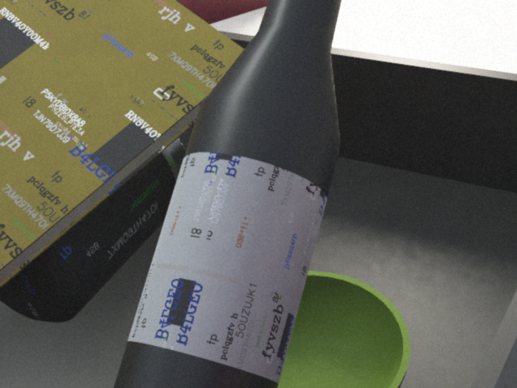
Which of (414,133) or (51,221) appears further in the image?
(414,133)

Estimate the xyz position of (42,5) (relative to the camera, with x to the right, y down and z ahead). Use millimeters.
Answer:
(-115, -101, 483)

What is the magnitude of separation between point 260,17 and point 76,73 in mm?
305

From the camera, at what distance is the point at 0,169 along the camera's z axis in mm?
428

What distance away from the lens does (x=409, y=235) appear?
48.9cm

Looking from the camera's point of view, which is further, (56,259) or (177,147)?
(177,147)

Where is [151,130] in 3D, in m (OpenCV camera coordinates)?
(-0.051, -0.030, 0.431)

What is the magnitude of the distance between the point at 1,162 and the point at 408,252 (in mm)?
212

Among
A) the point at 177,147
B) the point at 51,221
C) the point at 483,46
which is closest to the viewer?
the point at 51,221

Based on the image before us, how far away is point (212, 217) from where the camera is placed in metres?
0.332

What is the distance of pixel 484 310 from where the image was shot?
0.438 m

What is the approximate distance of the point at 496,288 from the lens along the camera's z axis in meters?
0.449

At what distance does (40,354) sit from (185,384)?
16.2 centimetres

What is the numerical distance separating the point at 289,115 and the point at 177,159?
0.541 feet

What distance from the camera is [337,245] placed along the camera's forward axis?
491 millimetres

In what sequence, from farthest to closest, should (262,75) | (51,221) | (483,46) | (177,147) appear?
(483,46)
(177,147)
(51,221)
(262,75)

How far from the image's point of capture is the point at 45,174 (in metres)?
0.424

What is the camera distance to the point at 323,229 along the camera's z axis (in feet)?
1.650

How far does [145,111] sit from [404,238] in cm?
15.6

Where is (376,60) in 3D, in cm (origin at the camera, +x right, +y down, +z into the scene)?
(6.6, -7.4, 50.1)

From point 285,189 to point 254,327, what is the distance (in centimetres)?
5.2

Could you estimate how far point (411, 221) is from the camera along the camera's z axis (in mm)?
499
